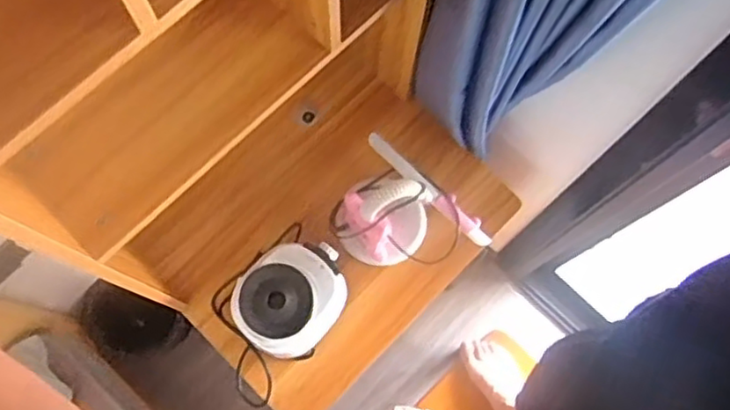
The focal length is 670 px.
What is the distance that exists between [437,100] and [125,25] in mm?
690

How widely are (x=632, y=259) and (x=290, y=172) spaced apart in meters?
1.03

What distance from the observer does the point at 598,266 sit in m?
2.03

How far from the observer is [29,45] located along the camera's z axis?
50.7 cm

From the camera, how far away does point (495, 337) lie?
149.9 centimetres

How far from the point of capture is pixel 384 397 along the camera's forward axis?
1875 millimetres

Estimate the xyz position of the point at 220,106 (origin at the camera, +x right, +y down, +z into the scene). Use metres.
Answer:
(-0.185, -0.126, 0.852)

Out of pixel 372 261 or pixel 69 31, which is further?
pixel 372 261

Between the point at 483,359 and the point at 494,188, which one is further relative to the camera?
the point at 483,359

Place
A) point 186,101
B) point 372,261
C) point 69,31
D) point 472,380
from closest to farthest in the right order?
point 69,31, point 186,101, point 372,261, point 472,380

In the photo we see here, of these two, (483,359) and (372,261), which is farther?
(483,359)

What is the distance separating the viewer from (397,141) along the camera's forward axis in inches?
52.26

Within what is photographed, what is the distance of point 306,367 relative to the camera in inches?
47.01

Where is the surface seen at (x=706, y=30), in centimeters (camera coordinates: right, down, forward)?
(43.0, -22.0, 84.2)

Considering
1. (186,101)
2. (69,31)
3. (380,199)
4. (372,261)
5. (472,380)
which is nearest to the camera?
(69,31)

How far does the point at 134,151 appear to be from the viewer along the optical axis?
0.82m

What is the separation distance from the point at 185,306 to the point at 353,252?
0.32 m

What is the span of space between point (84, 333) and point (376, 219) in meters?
0.92

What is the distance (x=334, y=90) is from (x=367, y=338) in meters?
0.49

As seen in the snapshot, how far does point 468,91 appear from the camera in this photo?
1018mm

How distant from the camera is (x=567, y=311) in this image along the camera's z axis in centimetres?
185.3

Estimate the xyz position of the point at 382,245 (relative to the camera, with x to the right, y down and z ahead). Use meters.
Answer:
(0.031, 0.072, 1.205)

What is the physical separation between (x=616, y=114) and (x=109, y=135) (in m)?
0.80
